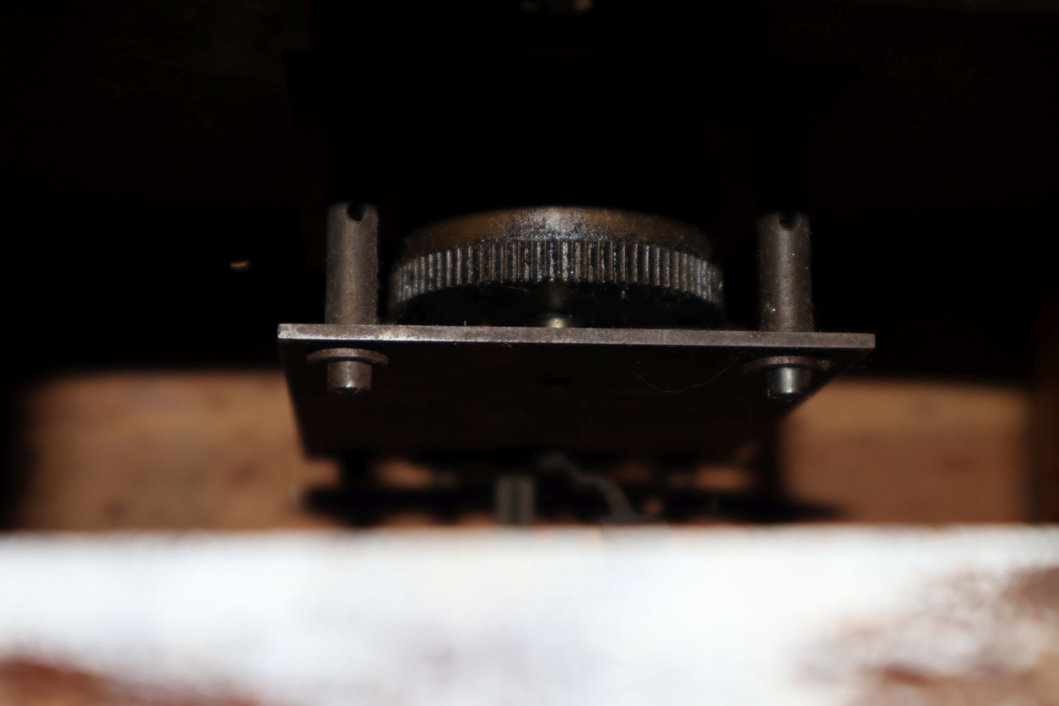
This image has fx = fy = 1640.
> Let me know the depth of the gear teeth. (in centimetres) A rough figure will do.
19cm
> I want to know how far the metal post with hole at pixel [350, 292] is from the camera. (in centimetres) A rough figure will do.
19cm
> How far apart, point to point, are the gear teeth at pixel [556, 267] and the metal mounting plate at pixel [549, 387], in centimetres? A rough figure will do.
2cm
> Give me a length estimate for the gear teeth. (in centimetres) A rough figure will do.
4cm
